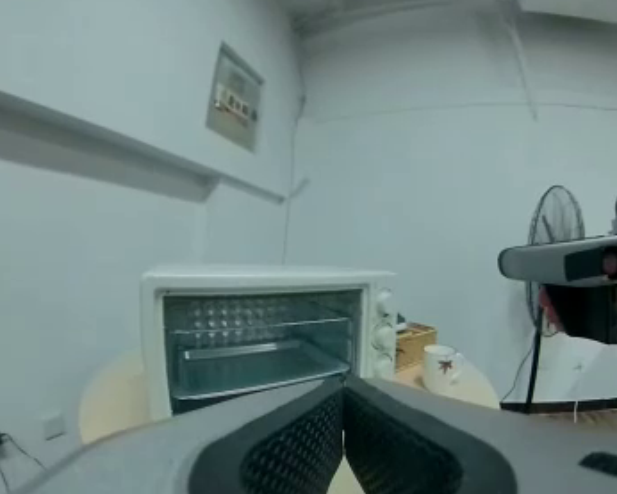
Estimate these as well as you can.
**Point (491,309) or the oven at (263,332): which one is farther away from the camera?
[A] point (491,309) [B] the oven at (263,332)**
A

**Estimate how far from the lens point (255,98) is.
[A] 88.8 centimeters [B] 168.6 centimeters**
B

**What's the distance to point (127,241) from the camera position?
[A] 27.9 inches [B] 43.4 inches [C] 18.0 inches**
B

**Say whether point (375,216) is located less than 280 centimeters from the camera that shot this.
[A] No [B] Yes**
B

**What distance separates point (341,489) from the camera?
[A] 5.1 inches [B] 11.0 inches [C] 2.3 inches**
B

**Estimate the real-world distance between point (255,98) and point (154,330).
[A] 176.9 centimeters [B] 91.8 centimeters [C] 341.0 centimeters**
A

